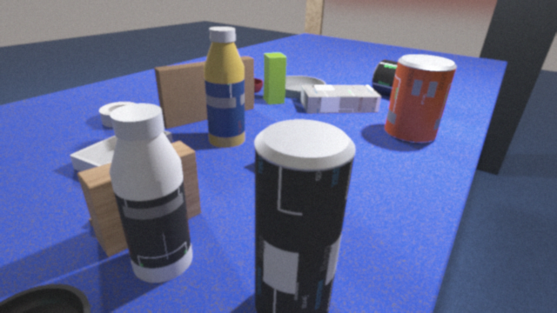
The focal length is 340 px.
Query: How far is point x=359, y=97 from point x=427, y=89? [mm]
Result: 139
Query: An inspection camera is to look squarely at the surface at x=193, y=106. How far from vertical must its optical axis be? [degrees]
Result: 90
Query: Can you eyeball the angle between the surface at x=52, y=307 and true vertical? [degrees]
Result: 88
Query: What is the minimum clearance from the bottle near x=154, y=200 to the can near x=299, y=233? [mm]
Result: 61
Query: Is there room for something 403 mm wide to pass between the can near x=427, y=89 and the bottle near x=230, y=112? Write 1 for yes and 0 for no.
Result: 0
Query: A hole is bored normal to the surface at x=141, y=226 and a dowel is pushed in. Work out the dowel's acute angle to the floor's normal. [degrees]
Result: 90
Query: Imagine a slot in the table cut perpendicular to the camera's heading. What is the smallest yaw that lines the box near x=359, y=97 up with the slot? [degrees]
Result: 7
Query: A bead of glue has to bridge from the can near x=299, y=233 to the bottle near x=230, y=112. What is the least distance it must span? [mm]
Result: 223
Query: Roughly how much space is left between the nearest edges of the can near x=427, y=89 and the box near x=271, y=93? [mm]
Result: 180
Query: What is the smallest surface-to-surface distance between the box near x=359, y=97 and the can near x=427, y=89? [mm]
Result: 49
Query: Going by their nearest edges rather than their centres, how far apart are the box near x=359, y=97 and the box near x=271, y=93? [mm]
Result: 31
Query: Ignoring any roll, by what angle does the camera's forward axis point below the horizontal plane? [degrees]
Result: 29
